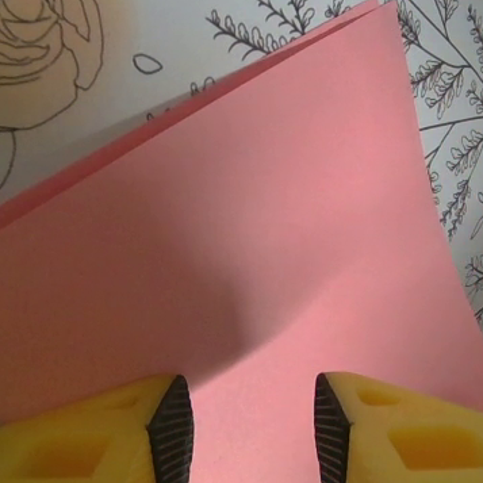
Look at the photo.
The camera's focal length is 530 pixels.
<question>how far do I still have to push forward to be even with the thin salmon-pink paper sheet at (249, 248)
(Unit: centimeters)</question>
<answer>1.3 centimeters</answer>
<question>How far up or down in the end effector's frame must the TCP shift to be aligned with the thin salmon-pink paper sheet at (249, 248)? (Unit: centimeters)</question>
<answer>up 2.3 centimeters</answer>
